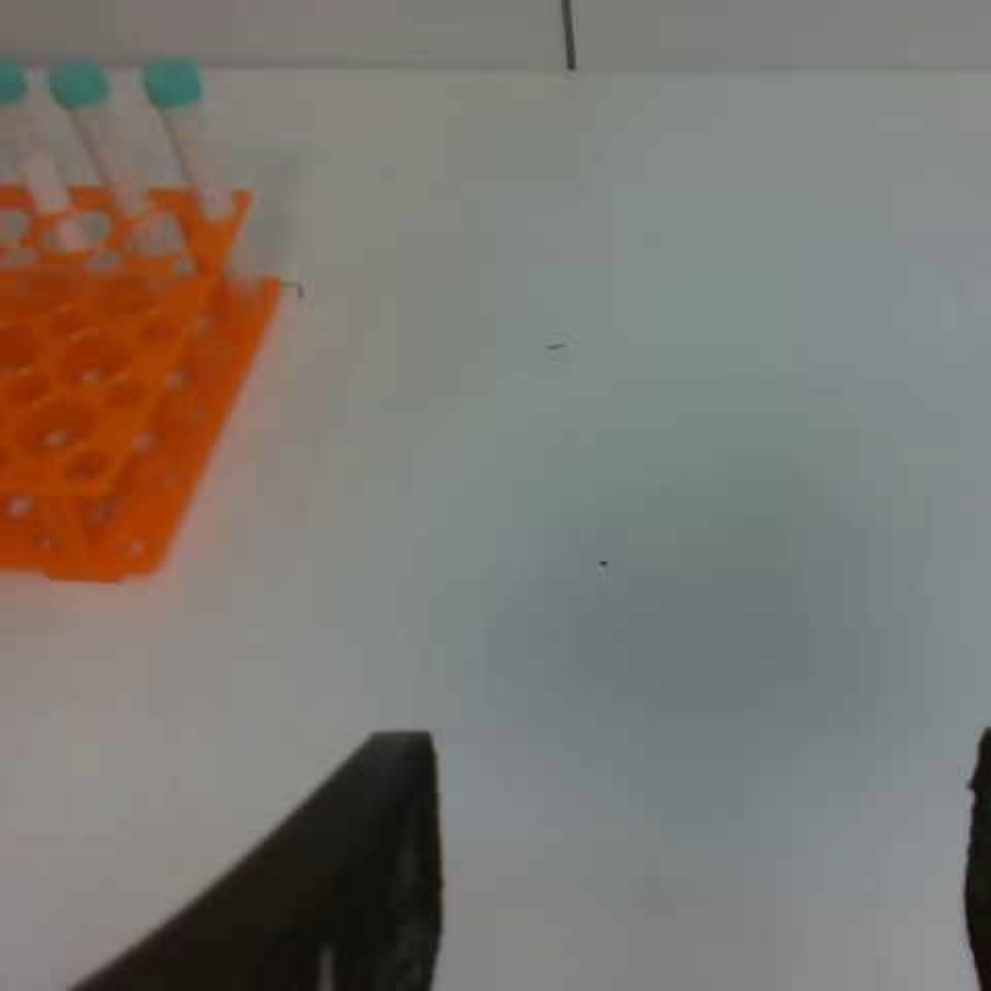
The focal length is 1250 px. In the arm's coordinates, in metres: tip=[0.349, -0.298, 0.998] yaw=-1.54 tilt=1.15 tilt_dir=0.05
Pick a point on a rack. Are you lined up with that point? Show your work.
Rack: pixel (104, 395)
Spot straight below the gripper: below the image
Error right in the image ≈ -0.197 m
Error up in the image ≈ 0.273 m
Image right, in the arm's axes = (cos(yaw), sin(yaw)) = (cos(-1.54), sin(-1.54)) = (0.031, -1.000)
Image up, in the arm's axes = (-sin(yaw), cos(yaw)) = (1.000, 0.031)
Move = error right × image right + error up × image up = -0.197 × (0.031, -1.000) + 0.273 × (1.000, 0.031) = (0.267, 0.205) m
Target = tip + move = (0.349, -0.298) + (0.267, 0.205) = (0.616, -0.093) m
Distance to move = √(0.267² + 0.205²) = 0.337 m
Lined up (within 0.02 m)? 0.337 ≥ 0.02, so no
